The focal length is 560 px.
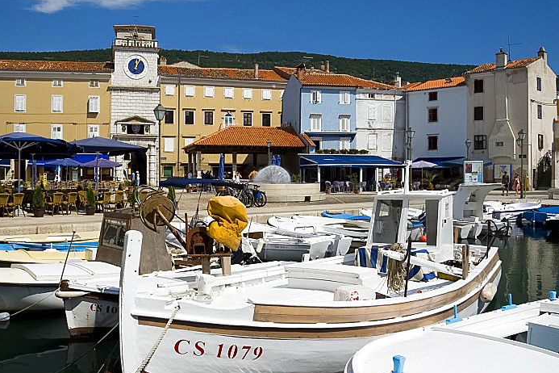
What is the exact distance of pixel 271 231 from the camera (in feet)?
59.0

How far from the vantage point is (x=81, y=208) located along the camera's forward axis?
2335 cm

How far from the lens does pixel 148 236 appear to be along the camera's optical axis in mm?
9309

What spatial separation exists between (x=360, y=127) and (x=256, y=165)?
9585mm

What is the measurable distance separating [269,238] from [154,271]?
27.1 feet

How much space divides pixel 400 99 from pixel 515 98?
9.09m

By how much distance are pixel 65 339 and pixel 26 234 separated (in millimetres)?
8489

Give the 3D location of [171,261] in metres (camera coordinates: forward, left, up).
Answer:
(9.82, 1.92, -1.33)

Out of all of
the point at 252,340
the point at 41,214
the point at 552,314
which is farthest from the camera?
the point at 41,214

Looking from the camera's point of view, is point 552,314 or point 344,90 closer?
point 552,314

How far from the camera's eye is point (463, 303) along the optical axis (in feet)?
29.5

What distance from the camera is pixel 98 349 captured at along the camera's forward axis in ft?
31.5

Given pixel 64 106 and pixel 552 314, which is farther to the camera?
pixel 64 106

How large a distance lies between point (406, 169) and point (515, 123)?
122 feet

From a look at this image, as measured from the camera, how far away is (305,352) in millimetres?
6923

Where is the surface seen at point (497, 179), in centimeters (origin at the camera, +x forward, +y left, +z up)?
(4434, -1685, 57)

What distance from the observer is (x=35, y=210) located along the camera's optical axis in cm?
2043

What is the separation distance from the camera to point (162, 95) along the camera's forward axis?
45.0 m

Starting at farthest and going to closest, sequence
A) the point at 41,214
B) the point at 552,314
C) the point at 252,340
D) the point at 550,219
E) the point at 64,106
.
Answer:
1. the point at 64,106
2. the point at 550,219
3. the point at 41,214
4. the point at 552,314
5. the point at 252,340

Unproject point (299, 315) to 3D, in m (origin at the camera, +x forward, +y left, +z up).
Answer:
(6.86, -0.24, -1.56)

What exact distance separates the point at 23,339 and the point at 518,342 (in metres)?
8.26

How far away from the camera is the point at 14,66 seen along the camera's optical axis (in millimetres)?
42801

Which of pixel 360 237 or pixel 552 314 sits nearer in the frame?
pixel 552 314
